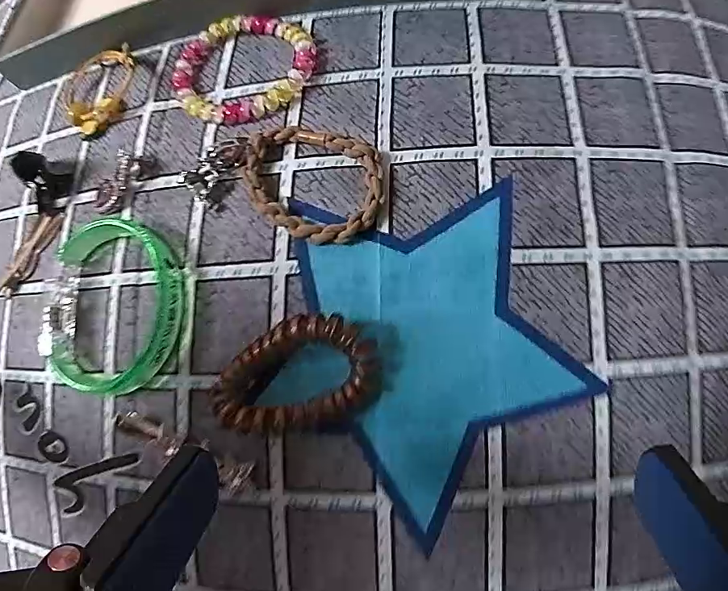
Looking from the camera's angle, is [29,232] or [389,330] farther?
[29,232]

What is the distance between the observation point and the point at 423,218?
18.2cm

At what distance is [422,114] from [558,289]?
0.290ft

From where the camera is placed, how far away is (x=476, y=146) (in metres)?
0.18

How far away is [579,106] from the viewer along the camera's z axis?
0.599ft

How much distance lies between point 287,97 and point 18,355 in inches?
6.98

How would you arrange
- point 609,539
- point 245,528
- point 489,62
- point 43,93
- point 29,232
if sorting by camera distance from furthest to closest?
point 43,93
point 29,232
point 489,62
point 245,528
point 609,539

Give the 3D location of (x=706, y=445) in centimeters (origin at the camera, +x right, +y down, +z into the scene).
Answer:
(12.5, 5.6, 14.6)

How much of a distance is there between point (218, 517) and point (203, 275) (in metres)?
0.09

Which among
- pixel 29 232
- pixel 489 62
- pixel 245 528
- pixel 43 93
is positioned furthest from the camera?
pixel 43 93

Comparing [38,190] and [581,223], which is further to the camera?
[38,190]

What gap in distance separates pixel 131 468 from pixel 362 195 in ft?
0.47

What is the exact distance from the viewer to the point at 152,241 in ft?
0.63

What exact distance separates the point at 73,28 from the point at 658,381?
327 mm

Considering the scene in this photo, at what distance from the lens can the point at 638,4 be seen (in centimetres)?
19.1

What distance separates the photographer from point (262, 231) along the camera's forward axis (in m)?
0.19

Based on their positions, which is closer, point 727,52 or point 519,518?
point 519,518

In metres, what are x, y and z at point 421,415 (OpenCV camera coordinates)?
(0.019, 0.041, 0.166)

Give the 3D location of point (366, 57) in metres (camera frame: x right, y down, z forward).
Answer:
(-0.001, -0.105, 0.202)

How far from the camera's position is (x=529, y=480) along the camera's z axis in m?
0.15

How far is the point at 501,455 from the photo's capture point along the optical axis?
0.521 feet

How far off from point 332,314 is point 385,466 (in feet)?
0.18

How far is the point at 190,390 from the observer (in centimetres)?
18.1
